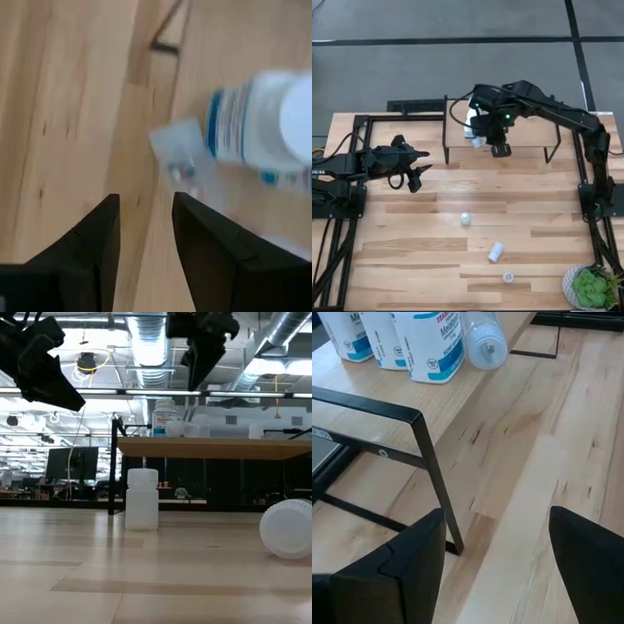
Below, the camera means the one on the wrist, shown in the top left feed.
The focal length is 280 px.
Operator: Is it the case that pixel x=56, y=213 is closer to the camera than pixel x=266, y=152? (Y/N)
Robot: N
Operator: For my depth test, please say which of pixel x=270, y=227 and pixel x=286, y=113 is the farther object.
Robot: Pixel x=270, y=227
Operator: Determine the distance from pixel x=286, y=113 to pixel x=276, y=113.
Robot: 0.4 cm
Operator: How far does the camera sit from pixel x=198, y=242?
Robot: 7.8 cm
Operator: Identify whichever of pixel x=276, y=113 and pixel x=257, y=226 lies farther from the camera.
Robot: Pixel x=257, y=226
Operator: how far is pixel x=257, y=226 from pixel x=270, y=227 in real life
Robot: 1.0 cm
